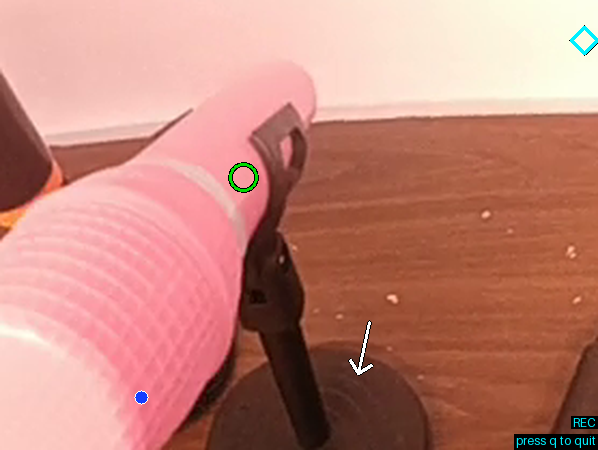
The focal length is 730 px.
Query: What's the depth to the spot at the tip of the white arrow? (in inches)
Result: That's 14.2 in.
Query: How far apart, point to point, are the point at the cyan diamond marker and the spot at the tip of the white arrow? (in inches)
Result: The distance is about 12.1 in.
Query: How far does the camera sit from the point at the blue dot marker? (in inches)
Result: Around 3.8 in.
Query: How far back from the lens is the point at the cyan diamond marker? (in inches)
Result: Somewhere near 19.5 in.
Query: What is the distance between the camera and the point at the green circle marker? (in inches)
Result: The depth is 6.9 in.
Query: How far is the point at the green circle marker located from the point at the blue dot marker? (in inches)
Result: About 3.4 in.
